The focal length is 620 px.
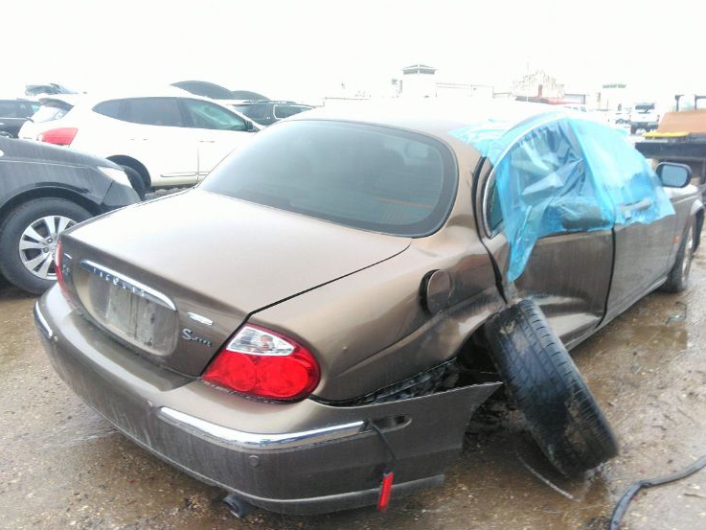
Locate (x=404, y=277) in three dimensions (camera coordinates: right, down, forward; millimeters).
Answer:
(183, 44, 2193)

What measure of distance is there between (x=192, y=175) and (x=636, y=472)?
681 centimetres

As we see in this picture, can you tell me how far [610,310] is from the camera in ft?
12.0

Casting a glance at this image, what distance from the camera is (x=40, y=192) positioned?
472cm

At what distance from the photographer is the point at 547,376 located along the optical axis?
241 cm

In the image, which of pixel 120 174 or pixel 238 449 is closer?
pixel 238 449

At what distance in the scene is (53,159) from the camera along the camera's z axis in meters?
4.80

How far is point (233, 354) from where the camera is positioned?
6.48 feet

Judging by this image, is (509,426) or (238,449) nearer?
(238,449)

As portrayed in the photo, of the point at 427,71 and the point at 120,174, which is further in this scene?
the point at 427,71

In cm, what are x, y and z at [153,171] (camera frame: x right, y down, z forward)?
(-252, -119, 789)

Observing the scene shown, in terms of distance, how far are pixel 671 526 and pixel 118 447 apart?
7.65 feet

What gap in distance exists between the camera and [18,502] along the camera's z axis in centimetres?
245

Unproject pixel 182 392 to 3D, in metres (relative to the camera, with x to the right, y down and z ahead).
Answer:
(-0.56, 0.42, 2.06)

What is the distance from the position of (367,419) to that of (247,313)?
0.52 metres

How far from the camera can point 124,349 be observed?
2351 mm

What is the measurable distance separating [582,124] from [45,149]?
3899 millimetres

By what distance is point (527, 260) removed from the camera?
9.20 feet

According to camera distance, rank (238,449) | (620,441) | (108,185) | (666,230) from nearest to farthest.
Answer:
(238,449) → (620,441) → (666,230) → (108,185)

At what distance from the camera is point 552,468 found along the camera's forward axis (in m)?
2.78

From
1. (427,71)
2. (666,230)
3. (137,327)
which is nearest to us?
(137,327)

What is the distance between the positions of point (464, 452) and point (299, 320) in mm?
1364

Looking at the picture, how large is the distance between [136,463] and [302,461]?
44.7 inches
